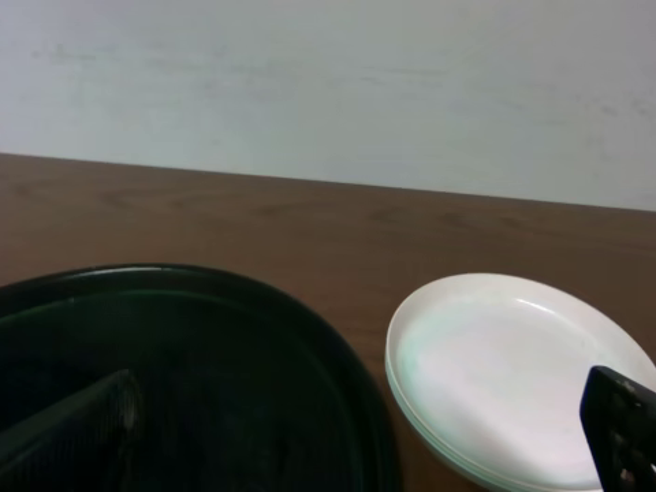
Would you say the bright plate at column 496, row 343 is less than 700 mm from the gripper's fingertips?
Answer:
Yes
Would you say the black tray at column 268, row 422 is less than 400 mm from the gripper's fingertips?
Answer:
Yes
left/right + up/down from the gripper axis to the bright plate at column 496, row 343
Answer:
Right: 110 mm / down: 144 mm
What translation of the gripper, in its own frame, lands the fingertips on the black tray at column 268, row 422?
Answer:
Left: 54 mm / down: 146 mm / forward: 133 mm
